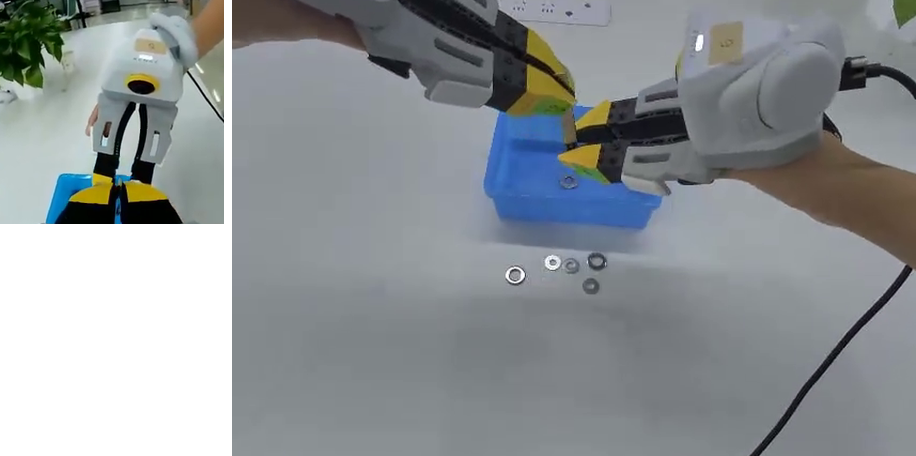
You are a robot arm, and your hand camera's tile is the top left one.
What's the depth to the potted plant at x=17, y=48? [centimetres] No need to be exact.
It's about 43 centimetres away.
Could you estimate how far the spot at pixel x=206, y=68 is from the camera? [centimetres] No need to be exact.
207 centimetres or so.
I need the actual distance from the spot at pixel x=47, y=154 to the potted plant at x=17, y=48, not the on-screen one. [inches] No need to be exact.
I'd say 12 inches.
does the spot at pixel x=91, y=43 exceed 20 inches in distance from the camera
Yes
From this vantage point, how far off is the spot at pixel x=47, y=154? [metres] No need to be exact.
0.40 metres from the camera.
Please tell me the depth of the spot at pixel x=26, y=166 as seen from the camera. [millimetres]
I'd say 376 millimetres.
